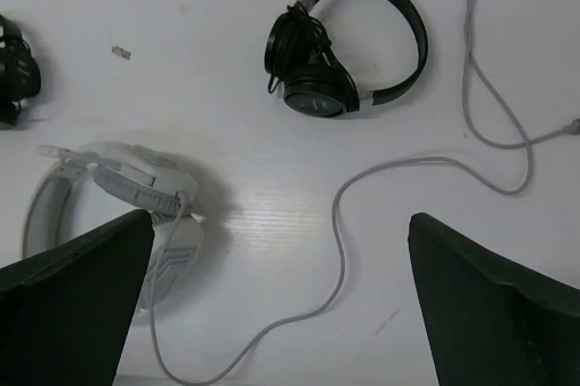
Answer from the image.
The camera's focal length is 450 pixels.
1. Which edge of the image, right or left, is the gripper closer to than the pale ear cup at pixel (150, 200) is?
right
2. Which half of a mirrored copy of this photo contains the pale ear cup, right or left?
right
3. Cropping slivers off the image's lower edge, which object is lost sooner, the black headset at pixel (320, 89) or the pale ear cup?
the pale ear cup
